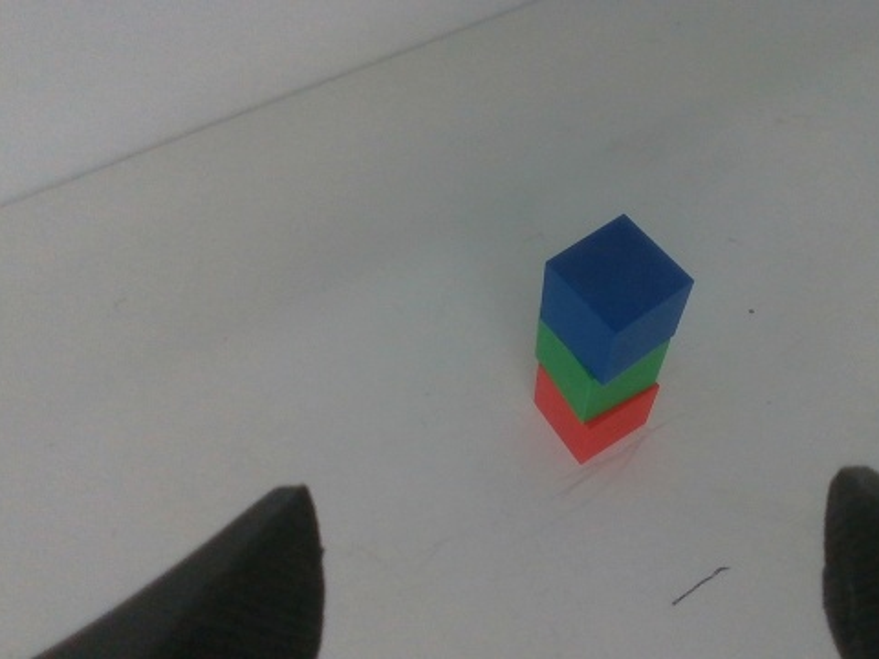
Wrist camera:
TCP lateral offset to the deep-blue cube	Right 25 millimeters.
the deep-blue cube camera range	376 millimeters.
